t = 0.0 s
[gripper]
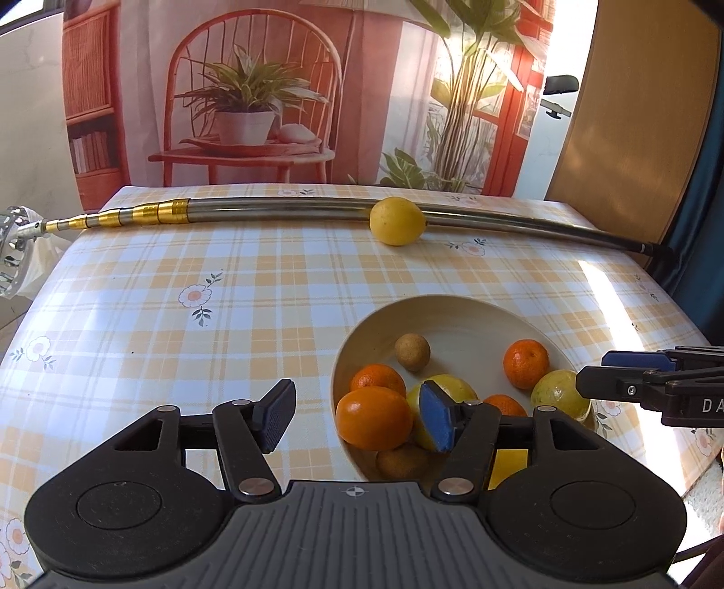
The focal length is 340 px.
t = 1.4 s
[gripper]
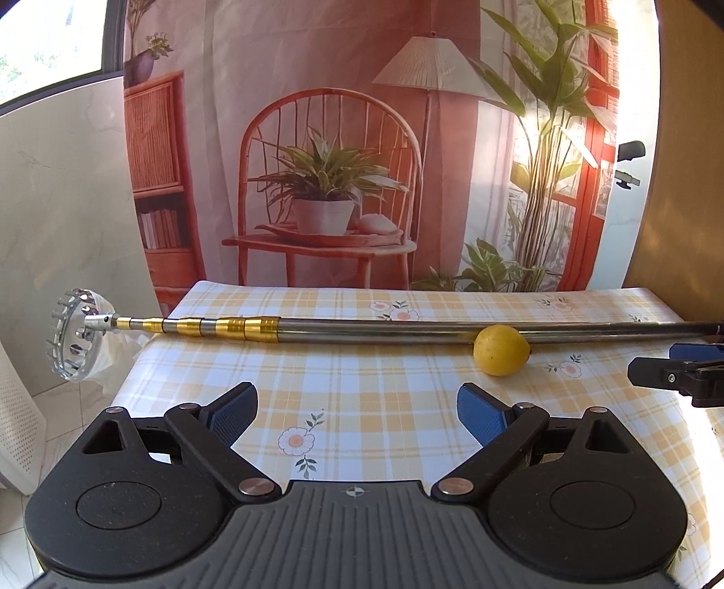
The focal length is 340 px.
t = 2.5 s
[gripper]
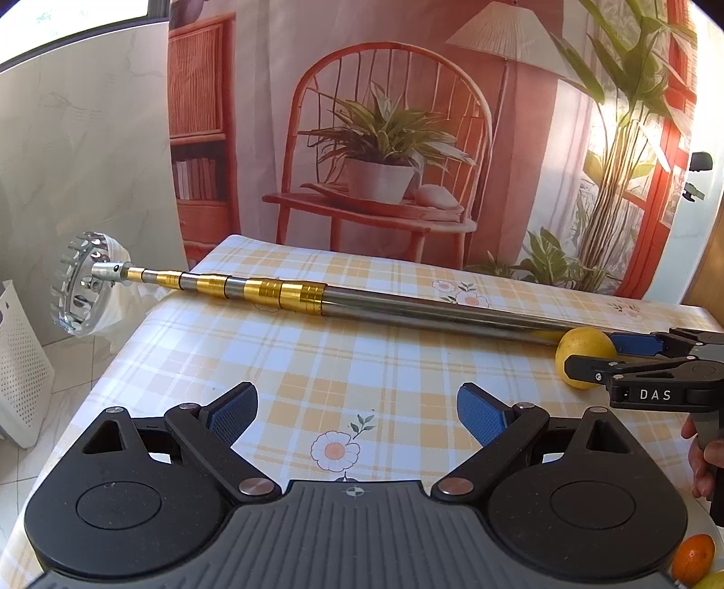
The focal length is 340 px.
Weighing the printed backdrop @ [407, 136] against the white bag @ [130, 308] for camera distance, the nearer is the white bag.
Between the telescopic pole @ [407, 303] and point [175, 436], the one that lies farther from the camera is the telescopic pole @ [407, 303].
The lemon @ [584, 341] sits 23cm from the camera.
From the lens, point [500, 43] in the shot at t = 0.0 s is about 56cm away.
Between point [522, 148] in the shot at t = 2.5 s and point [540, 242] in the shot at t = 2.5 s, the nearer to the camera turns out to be point [522, 148] in the shot at t = 2.5 s.
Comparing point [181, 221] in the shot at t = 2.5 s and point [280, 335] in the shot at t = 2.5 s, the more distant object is point [181, 221] in the shot at t = 2.5 s.
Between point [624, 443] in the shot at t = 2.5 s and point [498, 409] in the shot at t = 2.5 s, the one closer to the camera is point [624, 443] in the shot at t = 2.5 s.
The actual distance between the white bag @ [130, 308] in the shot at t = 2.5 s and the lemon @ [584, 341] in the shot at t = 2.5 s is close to 53cm.
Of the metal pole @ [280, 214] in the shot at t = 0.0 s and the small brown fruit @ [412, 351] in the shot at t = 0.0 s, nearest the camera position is the small brown fruit.
